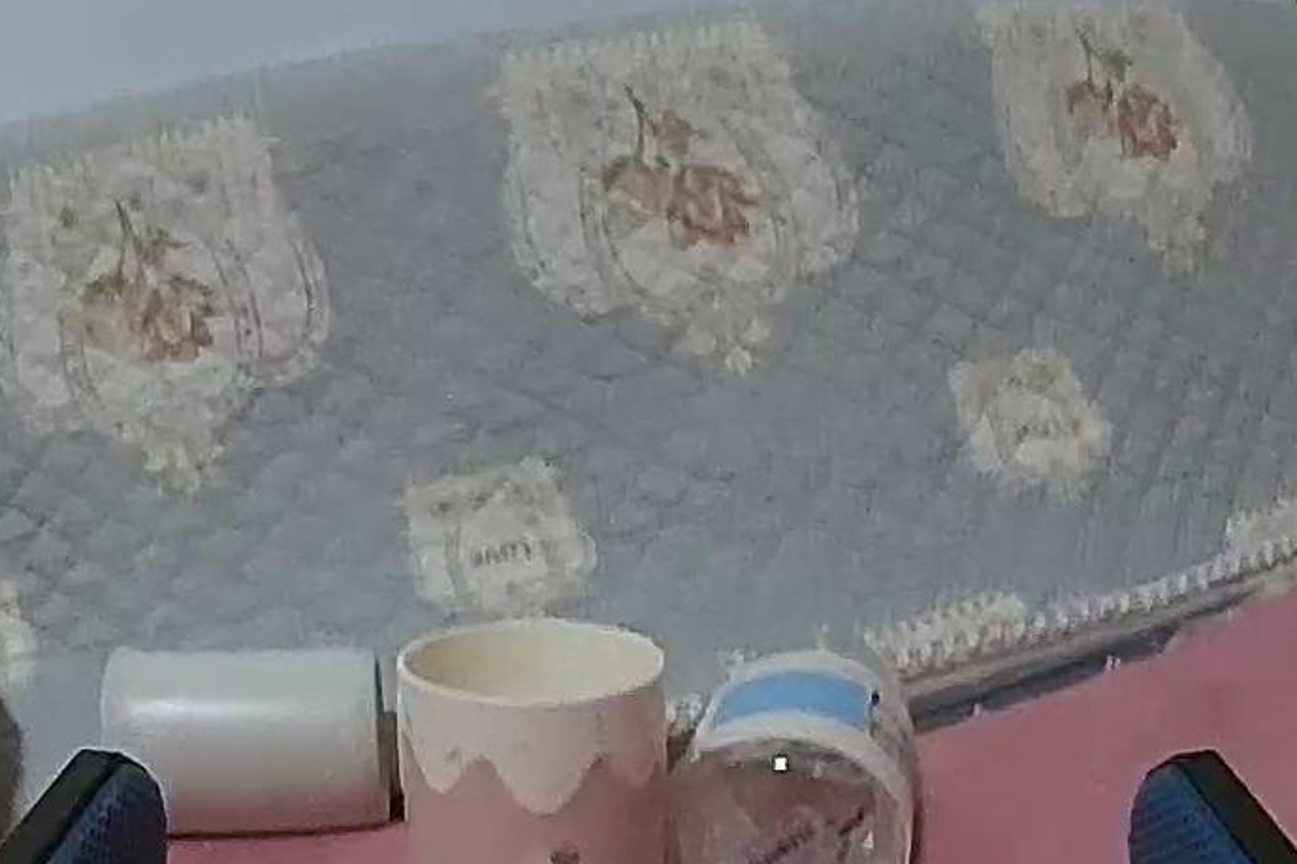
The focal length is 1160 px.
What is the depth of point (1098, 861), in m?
0.334
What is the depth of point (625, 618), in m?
0.540
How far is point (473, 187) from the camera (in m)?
0.589
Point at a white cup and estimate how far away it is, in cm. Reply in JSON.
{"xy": [249, 736], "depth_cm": 39.9}
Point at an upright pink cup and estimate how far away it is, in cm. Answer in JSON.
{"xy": [531, 784], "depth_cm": 30.4}
